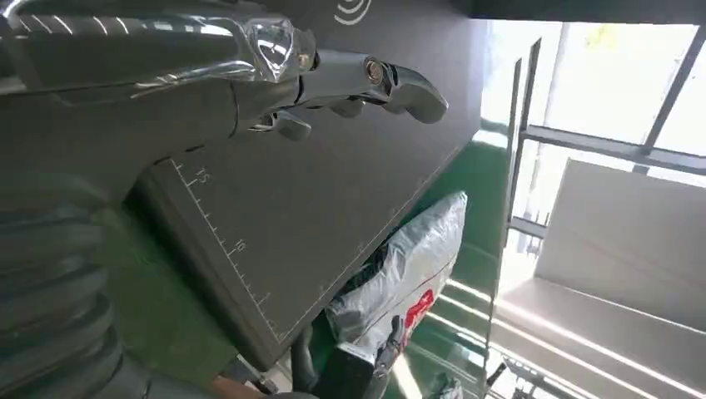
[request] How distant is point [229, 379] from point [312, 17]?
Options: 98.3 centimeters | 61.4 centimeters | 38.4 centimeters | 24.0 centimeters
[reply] 24.0 centimeters
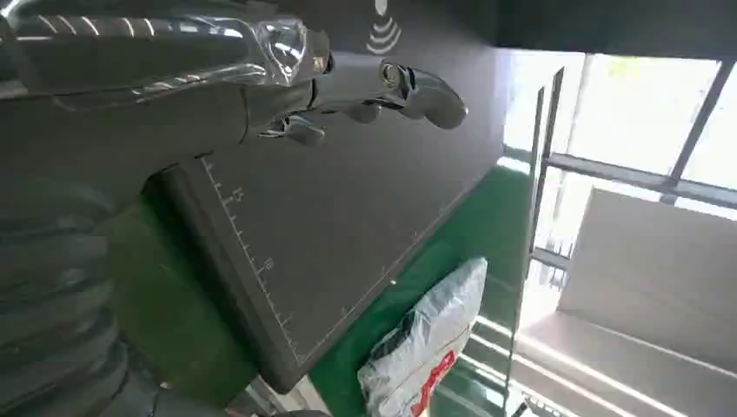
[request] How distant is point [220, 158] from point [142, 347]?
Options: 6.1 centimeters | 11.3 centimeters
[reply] 11.3 centimeters
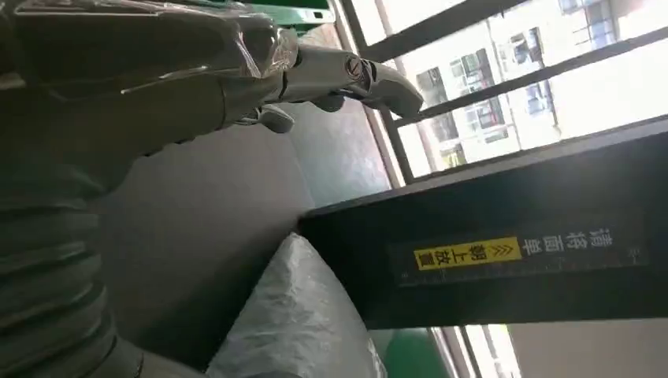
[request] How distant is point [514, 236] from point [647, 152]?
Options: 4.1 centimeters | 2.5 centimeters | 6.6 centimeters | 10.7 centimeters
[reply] 10.7 centimeters
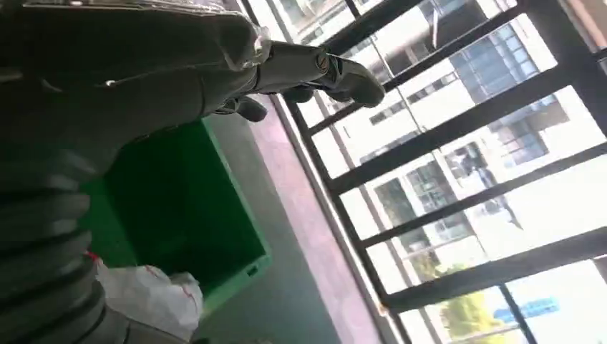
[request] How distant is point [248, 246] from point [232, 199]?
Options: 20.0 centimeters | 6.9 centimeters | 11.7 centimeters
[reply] 6.9 centimeters
